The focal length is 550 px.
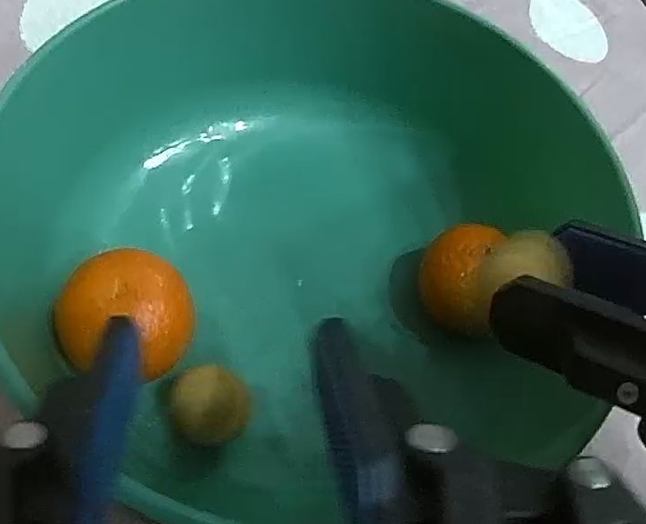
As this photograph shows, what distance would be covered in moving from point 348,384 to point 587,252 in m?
0.08

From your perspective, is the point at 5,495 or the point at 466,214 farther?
the point at 466,214

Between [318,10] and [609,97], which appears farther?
[609,97]

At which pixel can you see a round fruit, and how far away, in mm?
[208,403], 157 mm

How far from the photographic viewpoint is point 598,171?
173 mm

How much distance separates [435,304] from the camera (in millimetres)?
199

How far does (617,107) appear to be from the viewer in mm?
322

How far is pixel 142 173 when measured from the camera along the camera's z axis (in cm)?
21.3

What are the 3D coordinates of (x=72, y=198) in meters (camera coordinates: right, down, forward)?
(-0.090, -0.022, 0.182)

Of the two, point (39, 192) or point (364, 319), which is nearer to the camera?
point (39, 192)

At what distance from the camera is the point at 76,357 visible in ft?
0.51

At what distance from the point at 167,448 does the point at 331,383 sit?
9.4 cm

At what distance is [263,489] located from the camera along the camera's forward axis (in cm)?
16.8

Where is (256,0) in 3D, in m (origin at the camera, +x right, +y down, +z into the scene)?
(-0.025, -0.106, 0.204)

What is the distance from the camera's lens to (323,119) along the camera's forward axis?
0.813 feet

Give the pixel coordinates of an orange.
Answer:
[130, 306]

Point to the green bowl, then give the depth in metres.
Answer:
(144, 42), 0.188 metres

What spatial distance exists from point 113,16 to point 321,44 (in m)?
0.09

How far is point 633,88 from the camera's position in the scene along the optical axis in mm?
333

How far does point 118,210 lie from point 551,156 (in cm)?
17.0
